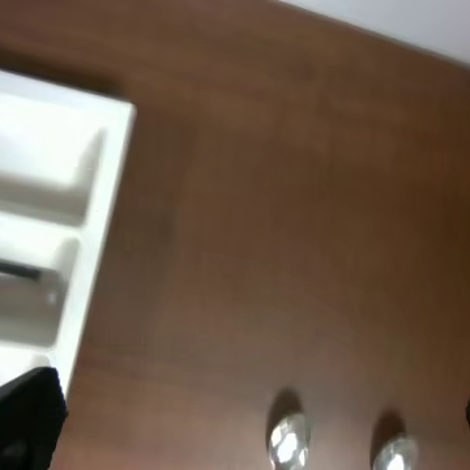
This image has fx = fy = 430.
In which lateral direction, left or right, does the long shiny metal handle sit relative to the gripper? left
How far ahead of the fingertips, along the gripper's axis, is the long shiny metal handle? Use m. ~0.265 meters
